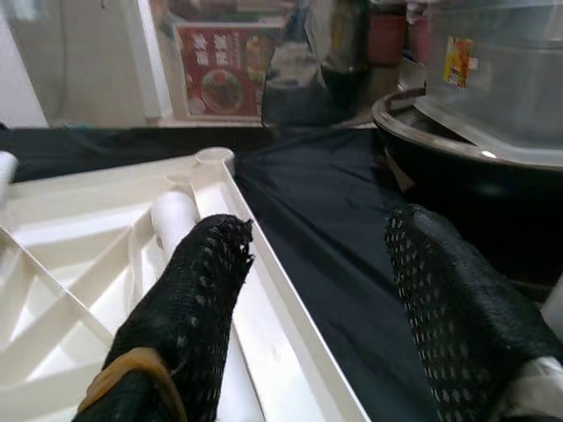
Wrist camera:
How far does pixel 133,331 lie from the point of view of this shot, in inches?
About 2.3 in from the camera.

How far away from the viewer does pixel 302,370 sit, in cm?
I'd estimate 17.8 cm.

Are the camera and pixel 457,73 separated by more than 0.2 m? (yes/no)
yes

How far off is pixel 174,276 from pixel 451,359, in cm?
It's about 5.4 cm.

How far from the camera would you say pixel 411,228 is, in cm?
I'd say 8.4 cm.

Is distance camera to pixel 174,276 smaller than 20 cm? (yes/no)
yes

